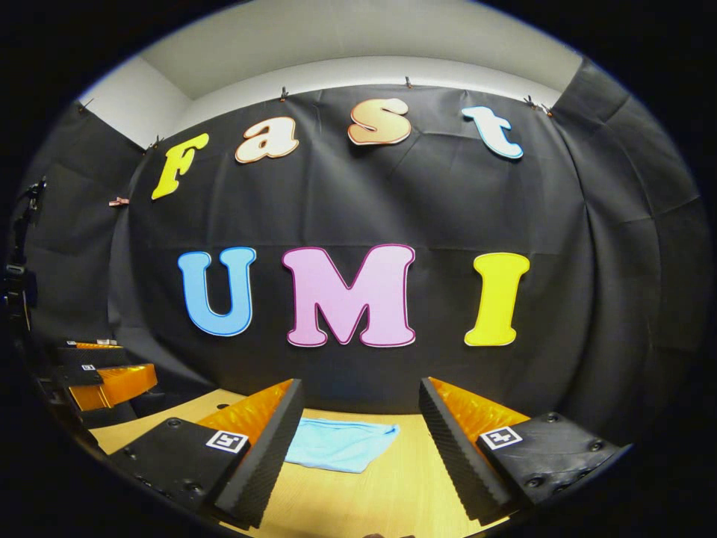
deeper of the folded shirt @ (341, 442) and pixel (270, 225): pixel (270, 225)
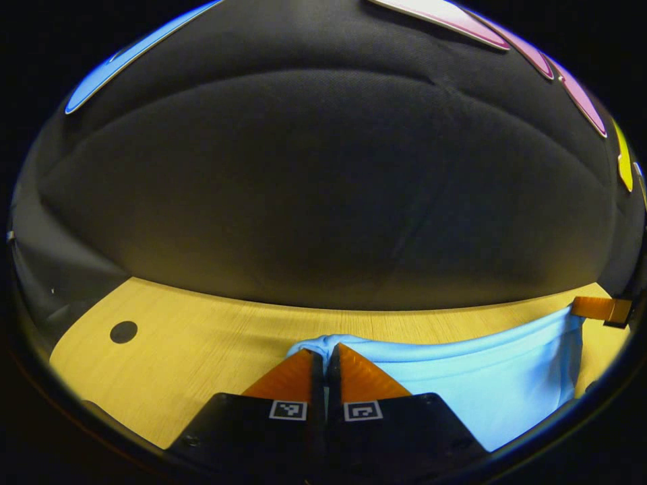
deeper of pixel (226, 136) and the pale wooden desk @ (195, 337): pale wooden desk @ (195, 337)
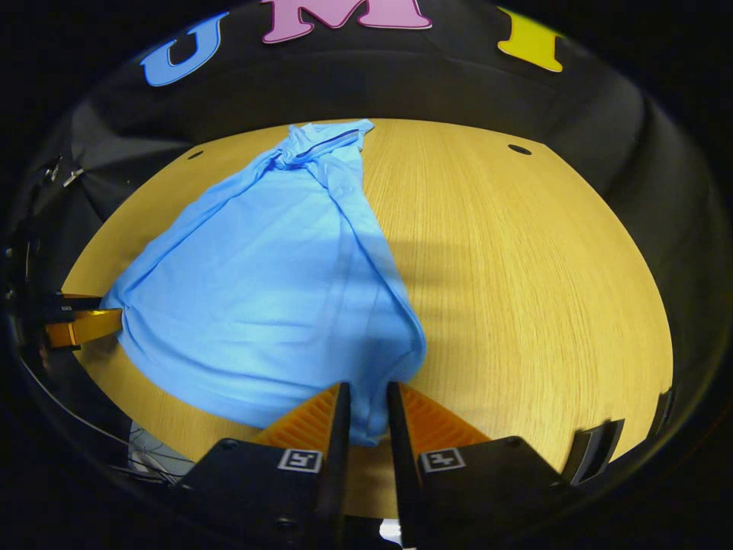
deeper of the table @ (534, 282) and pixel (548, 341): table @ (534, 282)
